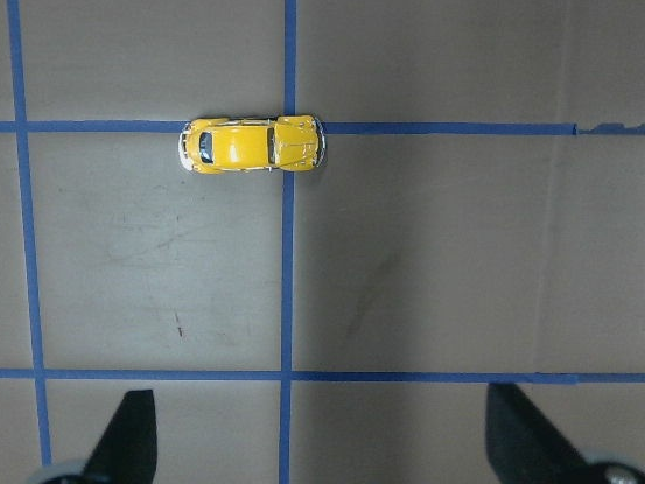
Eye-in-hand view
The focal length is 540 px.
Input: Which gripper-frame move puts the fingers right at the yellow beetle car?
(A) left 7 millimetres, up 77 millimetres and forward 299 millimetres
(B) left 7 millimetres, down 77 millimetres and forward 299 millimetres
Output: (A)
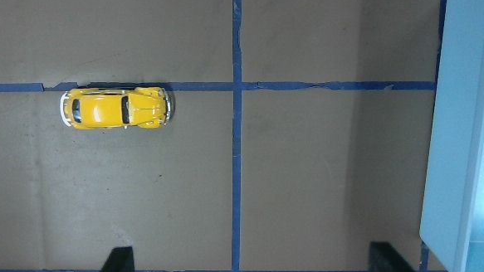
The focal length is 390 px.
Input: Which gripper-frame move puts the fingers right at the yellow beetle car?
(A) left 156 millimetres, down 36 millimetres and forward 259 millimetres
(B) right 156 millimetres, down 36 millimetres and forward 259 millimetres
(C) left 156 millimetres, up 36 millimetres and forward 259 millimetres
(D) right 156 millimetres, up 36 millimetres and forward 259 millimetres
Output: (C)
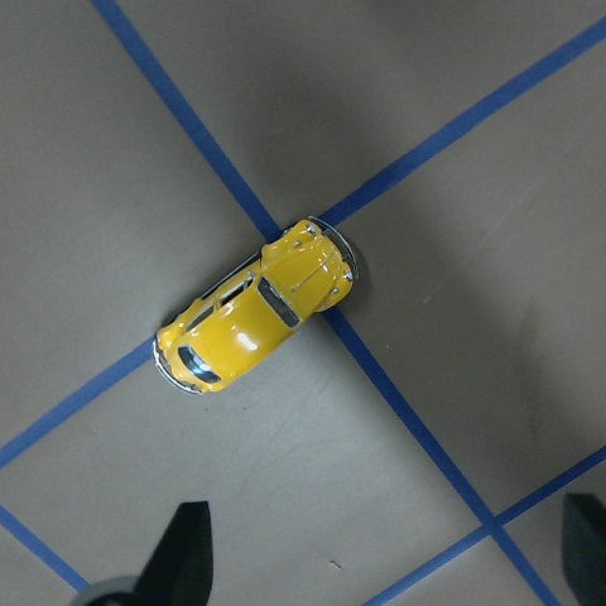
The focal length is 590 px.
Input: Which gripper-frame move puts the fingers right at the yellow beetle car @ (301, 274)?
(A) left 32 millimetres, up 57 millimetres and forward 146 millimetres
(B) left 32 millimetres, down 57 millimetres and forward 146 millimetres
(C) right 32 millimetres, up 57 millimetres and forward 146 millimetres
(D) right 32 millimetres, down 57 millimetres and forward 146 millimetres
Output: (A)
